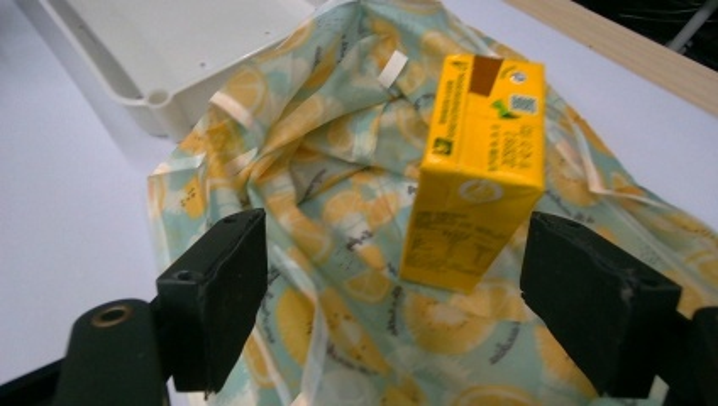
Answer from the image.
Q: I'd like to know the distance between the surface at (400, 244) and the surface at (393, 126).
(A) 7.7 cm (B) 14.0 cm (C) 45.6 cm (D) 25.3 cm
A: A
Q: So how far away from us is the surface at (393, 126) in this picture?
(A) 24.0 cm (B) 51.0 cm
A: A
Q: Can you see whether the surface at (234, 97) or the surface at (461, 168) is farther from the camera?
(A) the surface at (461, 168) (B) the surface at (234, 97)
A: B
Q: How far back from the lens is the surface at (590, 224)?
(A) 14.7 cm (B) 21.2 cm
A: B
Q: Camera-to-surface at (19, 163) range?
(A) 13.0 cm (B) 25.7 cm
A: B
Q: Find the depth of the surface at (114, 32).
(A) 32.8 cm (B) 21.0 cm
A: A
